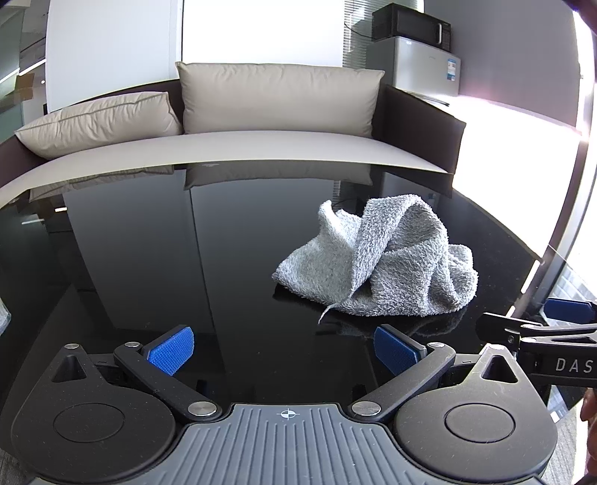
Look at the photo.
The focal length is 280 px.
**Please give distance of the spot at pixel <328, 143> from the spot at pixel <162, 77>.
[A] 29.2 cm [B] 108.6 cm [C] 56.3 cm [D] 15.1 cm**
B

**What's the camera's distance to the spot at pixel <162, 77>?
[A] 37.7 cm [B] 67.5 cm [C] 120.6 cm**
C

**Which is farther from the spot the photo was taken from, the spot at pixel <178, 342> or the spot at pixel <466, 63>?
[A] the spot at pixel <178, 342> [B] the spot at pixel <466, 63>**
B

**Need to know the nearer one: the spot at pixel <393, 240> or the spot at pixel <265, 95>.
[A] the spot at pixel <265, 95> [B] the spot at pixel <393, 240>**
B

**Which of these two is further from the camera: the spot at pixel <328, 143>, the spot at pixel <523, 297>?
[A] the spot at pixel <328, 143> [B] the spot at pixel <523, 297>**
A

